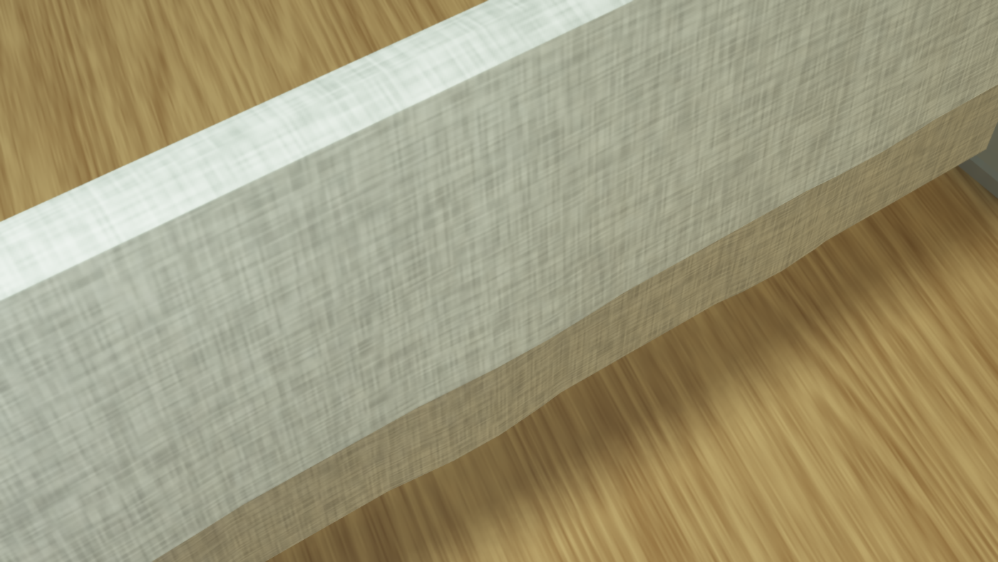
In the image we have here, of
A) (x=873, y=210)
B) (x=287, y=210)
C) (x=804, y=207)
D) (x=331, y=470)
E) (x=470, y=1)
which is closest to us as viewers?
(x=287, y=210)

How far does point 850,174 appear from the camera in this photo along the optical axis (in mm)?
453

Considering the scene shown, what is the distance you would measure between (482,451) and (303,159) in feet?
0.879

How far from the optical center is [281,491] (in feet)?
1.261

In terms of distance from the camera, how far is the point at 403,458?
0.410 metres

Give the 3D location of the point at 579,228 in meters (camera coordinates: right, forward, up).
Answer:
(0.020, 0.332, 0.013)

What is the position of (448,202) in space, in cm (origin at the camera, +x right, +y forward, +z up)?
(-1.1, 29.7, 1.7)

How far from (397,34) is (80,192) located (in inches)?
16.37

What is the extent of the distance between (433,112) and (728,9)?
79 millimetres

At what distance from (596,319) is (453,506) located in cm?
11.6

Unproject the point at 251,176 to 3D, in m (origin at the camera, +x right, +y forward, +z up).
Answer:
(-0.047, 0.259, 0.020)

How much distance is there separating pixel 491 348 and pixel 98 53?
38.5cm

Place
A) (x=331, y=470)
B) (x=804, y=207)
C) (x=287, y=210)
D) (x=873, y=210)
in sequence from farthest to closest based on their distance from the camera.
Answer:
(x=873, y=210) > (x=804, y=207) > (x=331, y=470) > (x=287, y=210)

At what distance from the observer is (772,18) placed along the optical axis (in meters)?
0.322

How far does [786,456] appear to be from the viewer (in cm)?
51.1

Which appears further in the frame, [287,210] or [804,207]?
[804,207]

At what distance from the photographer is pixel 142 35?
66.2 centimetres

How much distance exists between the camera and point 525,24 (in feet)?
0.926

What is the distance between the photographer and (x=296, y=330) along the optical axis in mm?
295

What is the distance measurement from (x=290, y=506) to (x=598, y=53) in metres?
0.171

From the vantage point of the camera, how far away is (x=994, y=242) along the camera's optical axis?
0.572 meters

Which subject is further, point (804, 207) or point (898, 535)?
point (898, 535)
